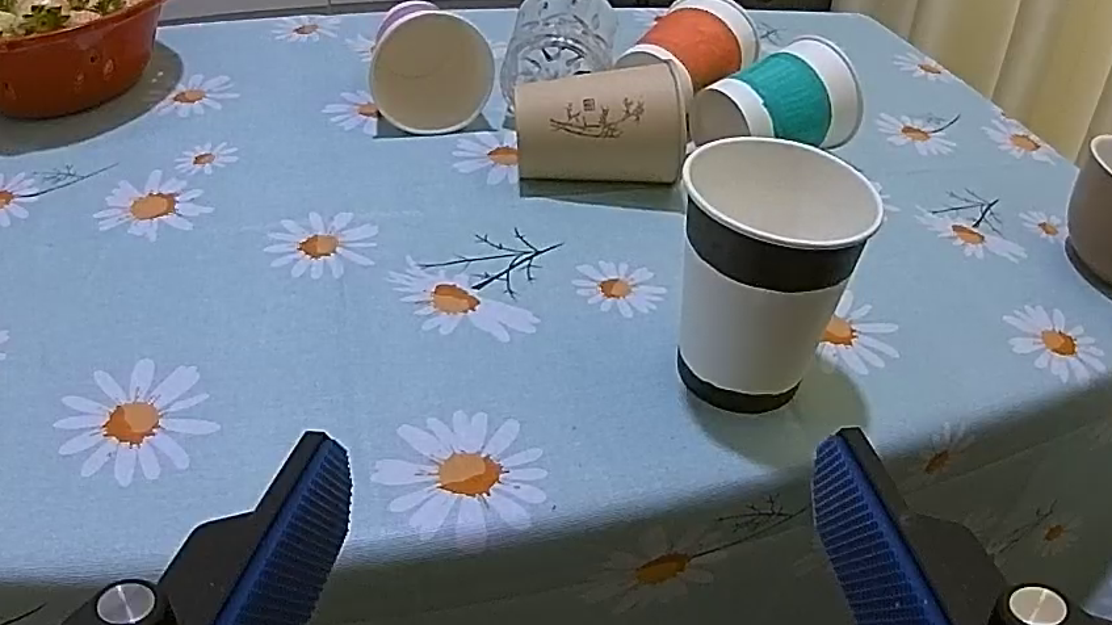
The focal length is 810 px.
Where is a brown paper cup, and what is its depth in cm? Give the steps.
Position in the image: (601, 133)
Edges: (515, 116), (688, 116)
Span in the image = 688 - 515 = 173 px
True span ~ 9.1 cm
Distance = focal length * true span / span in the image = 810 * 9.1 / 173 = 42.6 cm
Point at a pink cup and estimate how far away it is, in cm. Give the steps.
Position in the image: (433, 62)
Edges: (431, 3), (431, 134)
Span in the image = 134 - 3 = 131 px
True span ~ 7.9 cm
Distance = focal length * true span / span in the image = 810 * 7.9 / 131 = 48.8 cm
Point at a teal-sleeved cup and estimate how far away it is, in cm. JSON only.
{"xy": [789, 107], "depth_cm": 46.0}
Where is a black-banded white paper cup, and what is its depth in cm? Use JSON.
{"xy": [769, 281], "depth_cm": 27.5}
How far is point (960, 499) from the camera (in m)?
0.362
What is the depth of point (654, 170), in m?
0.434
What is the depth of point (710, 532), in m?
0.296
